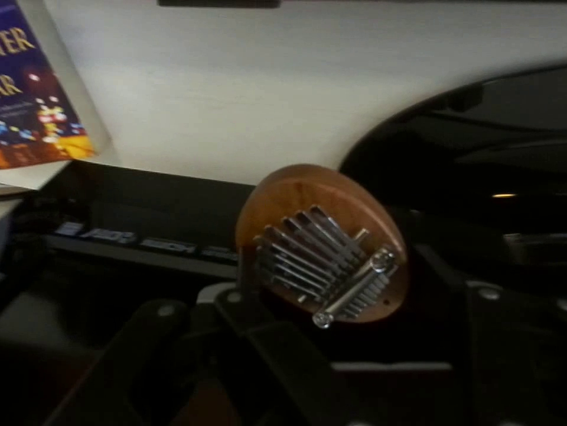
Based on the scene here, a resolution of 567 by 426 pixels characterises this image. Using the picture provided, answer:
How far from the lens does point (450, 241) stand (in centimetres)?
28.3

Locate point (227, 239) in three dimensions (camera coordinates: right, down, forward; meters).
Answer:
(-0.031, 0.015, 0.239)

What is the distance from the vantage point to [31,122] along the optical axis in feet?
1.016

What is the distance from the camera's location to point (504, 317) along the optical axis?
0.369 ft

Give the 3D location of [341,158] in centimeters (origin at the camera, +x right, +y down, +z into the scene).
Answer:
(4.2, -4.0, 32.0)

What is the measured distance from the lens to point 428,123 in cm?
28.6

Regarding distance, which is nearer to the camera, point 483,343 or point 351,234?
point 483,343

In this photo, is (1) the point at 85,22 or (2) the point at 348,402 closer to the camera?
(2) the point at 348,402

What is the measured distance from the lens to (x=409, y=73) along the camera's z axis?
274 millimetres

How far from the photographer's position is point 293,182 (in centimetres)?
15.3

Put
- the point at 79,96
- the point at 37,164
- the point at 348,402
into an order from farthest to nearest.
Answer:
the point at 37,164 → the point at 79,96 → the point at 348,402

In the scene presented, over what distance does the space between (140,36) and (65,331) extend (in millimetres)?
200

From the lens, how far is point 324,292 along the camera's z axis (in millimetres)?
164

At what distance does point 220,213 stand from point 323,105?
4.14 inches

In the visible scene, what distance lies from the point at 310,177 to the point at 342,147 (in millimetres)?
168

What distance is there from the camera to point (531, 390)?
81 millimetres

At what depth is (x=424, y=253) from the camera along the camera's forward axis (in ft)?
0.515

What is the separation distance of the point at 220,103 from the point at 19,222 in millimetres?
153

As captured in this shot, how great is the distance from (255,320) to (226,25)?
226 mm

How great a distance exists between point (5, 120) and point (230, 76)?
17.4 cm

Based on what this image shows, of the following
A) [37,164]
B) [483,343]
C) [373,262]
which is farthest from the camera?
[37,164]

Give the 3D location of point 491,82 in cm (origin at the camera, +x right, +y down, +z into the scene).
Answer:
(12.2, -7.7, 26.4)
